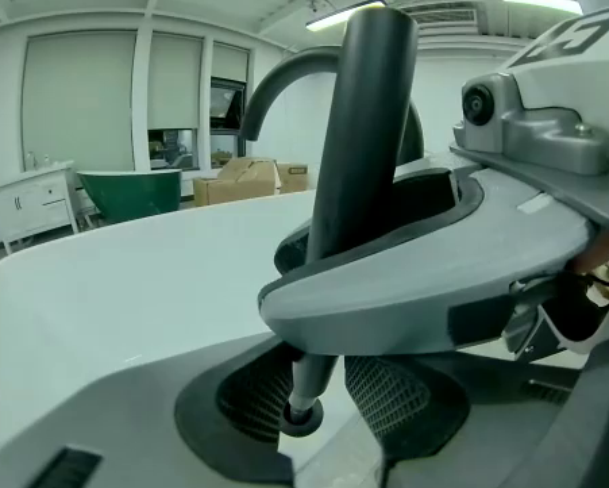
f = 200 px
- Which one is closer to the lens, the point at 239,56 or the point at 265,176, in this image?
- Should be the point at 265,176.
- Of the point at 180,129 and the point at 164,171, which one is farther from the camera?
- The point at 180,129 lies farther out.
- How far from the point at 177,89 is the point at 165,104?
- About 0.30 meters.
